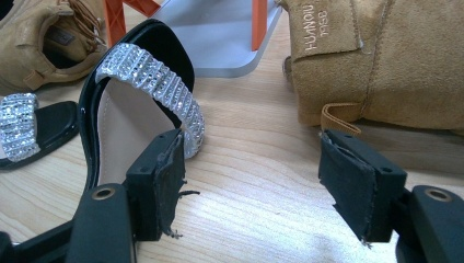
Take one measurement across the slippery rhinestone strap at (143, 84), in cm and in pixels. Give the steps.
True size ≈ 8.8 cm
Endpoints: (108, 54), (203, 135)
Size in the image = √((203 − 108)² + (135 − 54)²) = 125 px
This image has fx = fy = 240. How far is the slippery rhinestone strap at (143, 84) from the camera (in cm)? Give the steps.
Depth = focal length × true size ÷ size in the image = 240 × 8.8 ÷ 125 = 16.9 cm
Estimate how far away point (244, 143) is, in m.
0.205
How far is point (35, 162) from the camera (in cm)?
26.8
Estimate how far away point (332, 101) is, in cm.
13.9
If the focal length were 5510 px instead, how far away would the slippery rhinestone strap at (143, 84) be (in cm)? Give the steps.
Depth = focal length × true size ÷ size in the image = 5510 × 8.8 ÷ 125 = 387.9 cm
